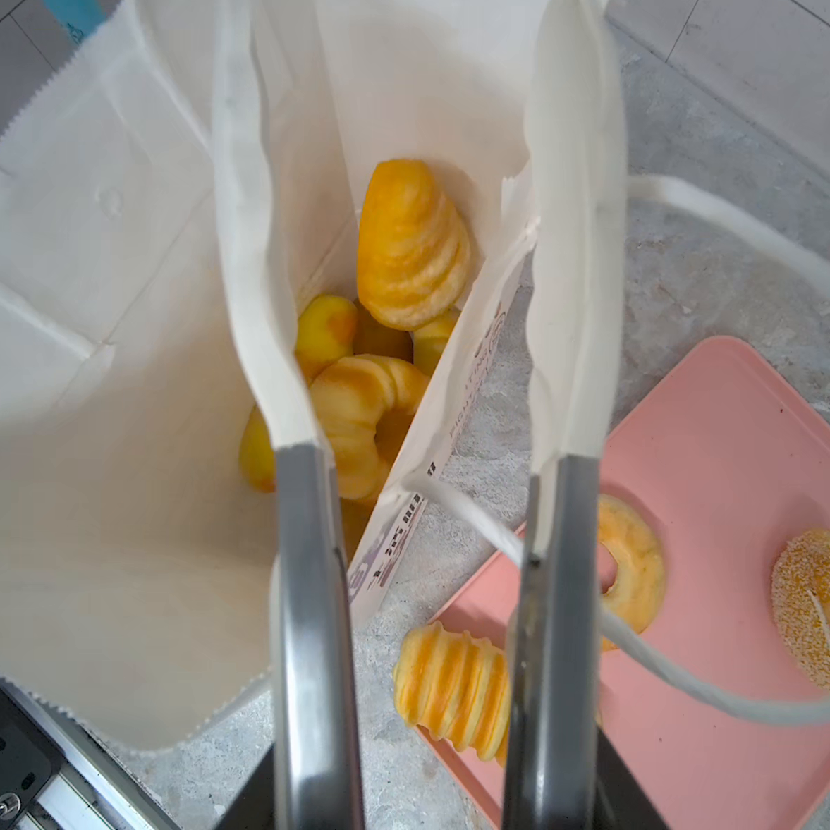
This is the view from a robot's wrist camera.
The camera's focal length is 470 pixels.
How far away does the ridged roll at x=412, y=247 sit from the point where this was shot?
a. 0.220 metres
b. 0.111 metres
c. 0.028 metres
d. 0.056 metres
a. 0.220 metres

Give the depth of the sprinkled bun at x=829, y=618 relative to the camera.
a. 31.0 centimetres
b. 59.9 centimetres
a. 31.0 centimetres

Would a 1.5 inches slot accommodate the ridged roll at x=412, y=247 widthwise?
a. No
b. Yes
a. No

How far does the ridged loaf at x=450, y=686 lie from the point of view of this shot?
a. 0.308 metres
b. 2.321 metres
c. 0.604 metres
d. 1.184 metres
a. 0.308 metres

